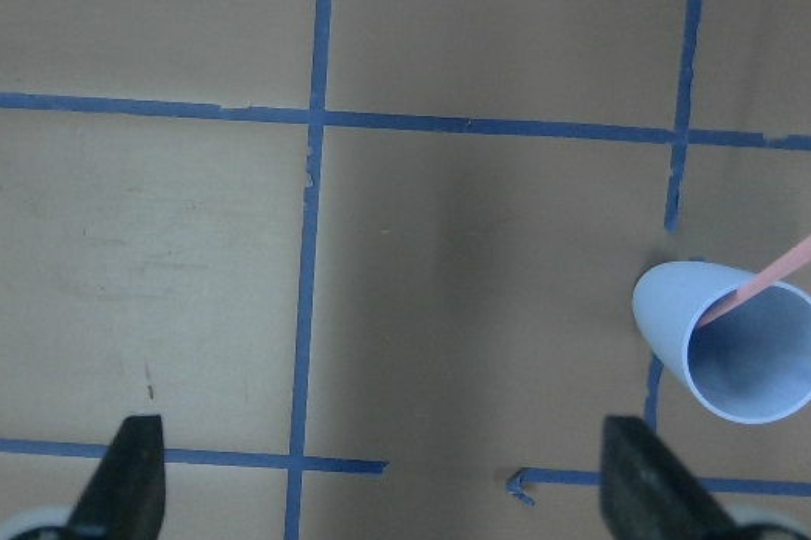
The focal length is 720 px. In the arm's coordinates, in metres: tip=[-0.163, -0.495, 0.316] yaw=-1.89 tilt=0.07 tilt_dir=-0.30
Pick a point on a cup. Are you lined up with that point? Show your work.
Cup: at (745, 362)
Where the gripper would land: (345, 241)
Offset right in the image ≈ 0.241 m
Offset up in the image ≈ -0.074 m
Image right, in the arm's axes = (cos(yaw), sin(yaw)) = (cos(-1.89), sin(-1.89)) = (-0.314, -0.949)
Image up, in the arm's axes = (-sin(yaw), cos(yaw)) = (0.949, -0.314)
Move = offset right · image right + offset up · image up = 0.241 · (-0.314, -0.949) + (-0.074) · (0.949, -0.314) = (-0.146, -0.205) m
New position = tip + move = (-0.163, -0.495) + (-0.146, -0.205) = (-0.309, -0.700) m
Length of the move = √((-0.146)² + (-0.205)²) = 0.252 m
Lined up (within 0.02 m)? 0.252 ≥ 0.02, so no
